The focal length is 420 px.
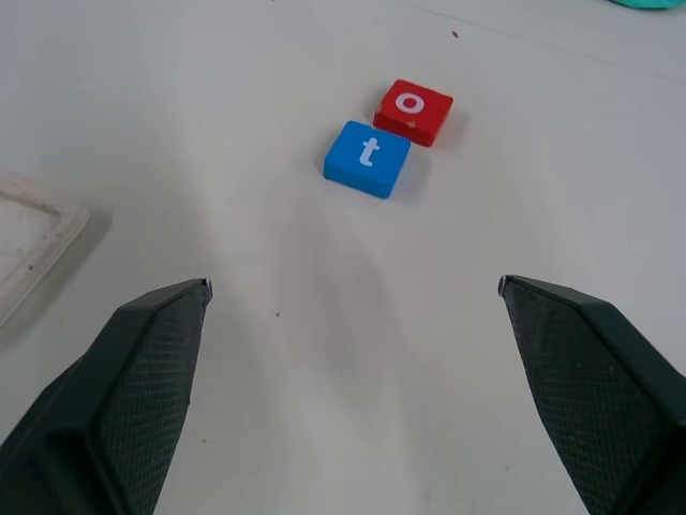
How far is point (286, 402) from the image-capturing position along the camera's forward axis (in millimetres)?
138

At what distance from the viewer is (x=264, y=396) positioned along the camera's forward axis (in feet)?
0.455

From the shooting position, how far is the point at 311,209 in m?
0.183

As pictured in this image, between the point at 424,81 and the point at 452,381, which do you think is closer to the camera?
the point at 452,381

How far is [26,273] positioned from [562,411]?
7.11 inches

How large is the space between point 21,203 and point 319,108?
5.54 inches

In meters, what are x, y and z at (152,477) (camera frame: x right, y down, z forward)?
(-0.030, 0.036, 0.069)

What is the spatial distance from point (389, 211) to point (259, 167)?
0.207ft

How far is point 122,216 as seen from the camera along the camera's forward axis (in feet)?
0.579

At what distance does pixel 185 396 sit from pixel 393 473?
0.073 m

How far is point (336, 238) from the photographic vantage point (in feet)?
0.574

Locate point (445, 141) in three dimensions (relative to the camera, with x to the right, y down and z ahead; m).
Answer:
(0.053, -0.056, 0.206)

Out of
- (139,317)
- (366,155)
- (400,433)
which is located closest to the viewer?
(139,317)

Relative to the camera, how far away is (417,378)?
0.468 feet

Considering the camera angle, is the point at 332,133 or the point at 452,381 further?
the point at 332,133

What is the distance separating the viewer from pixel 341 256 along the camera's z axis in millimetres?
170

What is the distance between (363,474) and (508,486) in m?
0.041

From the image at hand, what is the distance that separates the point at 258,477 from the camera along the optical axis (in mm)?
124

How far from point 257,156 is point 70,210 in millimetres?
83

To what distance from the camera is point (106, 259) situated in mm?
165

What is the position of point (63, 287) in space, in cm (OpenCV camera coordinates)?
(-10.2, 1.1, 15.8)

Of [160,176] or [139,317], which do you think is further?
[160,176]

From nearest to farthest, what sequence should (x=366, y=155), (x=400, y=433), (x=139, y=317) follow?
(x=139, y=317), (x=400, y=433), (x=366, y=155)
